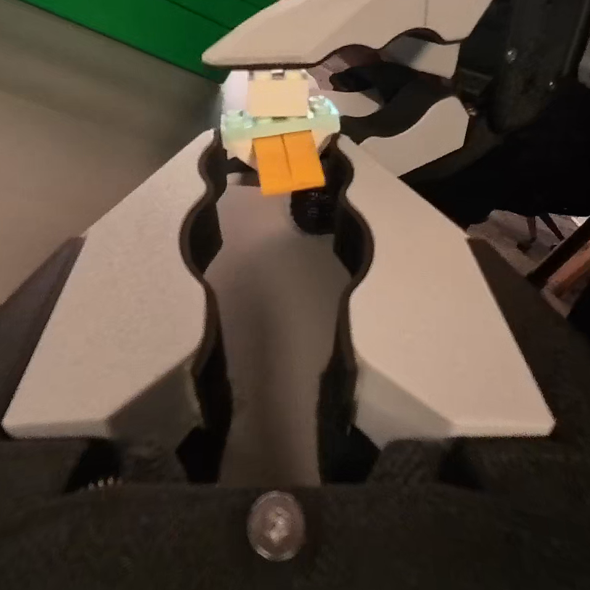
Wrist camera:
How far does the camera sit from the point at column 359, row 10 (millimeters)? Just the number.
122
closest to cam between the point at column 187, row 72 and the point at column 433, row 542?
point at column 433, row 542
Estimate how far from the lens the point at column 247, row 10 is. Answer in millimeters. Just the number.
350
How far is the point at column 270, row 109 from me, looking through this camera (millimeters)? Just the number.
122
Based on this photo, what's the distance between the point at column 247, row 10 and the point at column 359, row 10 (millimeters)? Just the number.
277
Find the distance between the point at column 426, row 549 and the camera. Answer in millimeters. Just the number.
56
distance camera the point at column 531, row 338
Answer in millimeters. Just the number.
79
